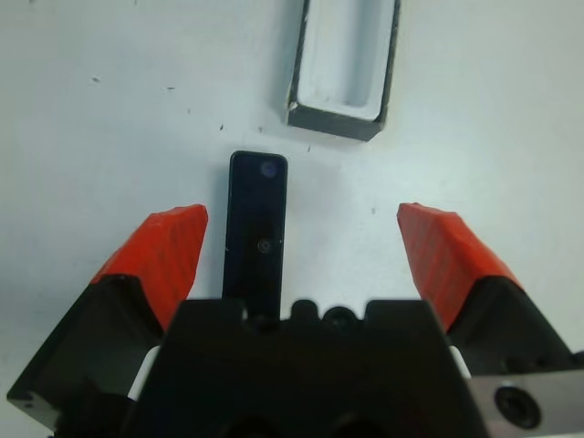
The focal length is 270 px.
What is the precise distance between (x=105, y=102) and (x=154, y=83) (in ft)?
0.083

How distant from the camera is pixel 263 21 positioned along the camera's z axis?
0.476 feet

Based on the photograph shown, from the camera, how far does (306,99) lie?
5.06 inches

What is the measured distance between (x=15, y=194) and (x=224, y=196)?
9.7cm

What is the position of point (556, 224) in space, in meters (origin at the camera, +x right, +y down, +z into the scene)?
(0.171, -0.008, 0.180)

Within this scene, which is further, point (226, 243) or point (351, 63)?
point (351, 63)

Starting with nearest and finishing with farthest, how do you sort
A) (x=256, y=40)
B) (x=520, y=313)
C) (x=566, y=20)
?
(x=520, y=313)
(x=256, y=40)
(x=566, y=20)

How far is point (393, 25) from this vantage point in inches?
5.37

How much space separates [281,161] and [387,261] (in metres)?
0.084

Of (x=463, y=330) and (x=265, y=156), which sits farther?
(x=265, y=156)

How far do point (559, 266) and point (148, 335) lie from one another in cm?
24.2

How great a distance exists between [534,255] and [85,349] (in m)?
0.233

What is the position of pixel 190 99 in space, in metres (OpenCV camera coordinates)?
(-0.057, -0.070, 0.139)

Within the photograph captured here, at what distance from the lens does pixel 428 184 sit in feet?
0.534

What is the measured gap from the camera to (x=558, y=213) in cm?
18.0

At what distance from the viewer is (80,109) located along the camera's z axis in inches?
5.13

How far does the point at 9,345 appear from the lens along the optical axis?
0.411 ft

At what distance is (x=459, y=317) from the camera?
0.082 meters

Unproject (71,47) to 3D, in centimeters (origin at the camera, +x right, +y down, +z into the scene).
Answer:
(-11.3, -9.3, 12.9)

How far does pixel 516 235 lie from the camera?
0.570ft

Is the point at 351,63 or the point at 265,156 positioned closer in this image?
the point at 265,156

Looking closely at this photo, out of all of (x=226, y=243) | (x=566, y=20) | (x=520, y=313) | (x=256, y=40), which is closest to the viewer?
(x=520, y=313)

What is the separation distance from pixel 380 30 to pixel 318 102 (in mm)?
51
